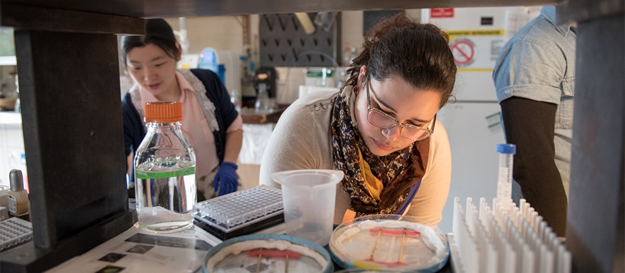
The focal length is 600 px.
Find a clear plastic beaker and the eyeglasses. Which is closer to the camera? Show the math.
Clear plastic beaker: pixel (309, 202), depth ~ 76.6 cm
Eyeglasses: pixel (393, 122), depth ~ 102.6 cm
Comparison: 76.6 < 102.6
Closer: clear plastic beaker
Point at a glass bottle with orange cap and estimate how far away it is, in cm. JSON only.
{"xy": [165, 171], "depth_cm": 85.9}
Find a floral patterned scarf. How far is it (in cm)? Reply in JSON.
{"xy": [372, 169], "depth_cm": 120.1}
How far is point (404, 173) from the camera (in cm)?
119.2
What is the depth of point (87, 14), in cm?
77.8
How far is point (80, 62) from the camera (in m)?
0.782
